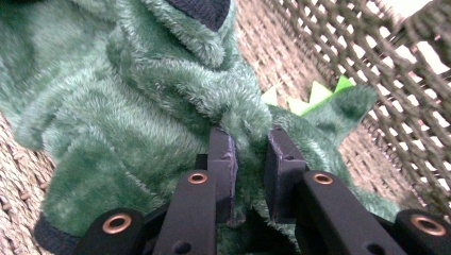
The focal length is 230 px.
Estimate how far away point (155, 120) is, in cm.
10.6
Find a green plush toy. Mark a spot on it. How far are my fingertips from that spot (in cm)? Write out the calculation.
Where the fingertips would meet: pixel (245, 142), depth ≈ 11.4 cm
Green plush toy: pixel (163, 78), depth ≈ 9.4 cm
Ahead = object depth - fingertip depth = 9.4 - 11.4 = -2.0 cm
Right of the fingertips ≈ -3.5 cm
Down from the fingertips ≈ -2.8 cm
Distance = √(ahead² + right² + down²) = √((-2.0)² + (-3.5)² + (-2.8)²) = 4.9 cm
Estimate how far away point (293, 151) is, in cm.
8.1
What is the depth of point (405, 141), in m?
0.151
